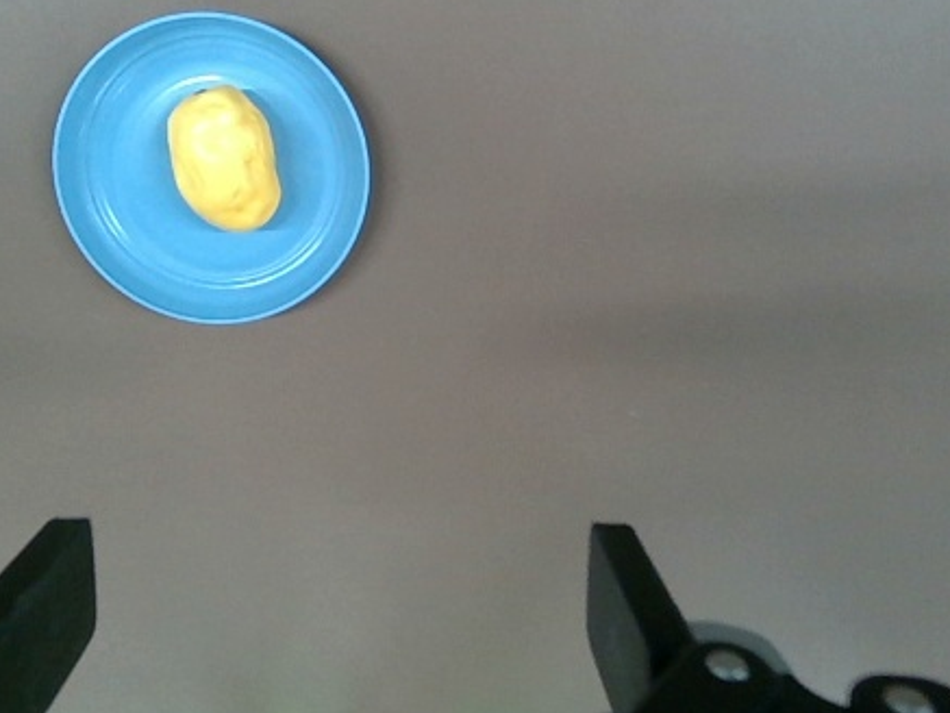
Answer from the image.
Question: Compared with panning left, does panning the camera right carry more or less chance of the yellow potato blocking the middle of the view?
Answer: less

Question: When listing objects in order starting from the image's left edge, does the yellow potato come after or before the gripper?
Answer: before

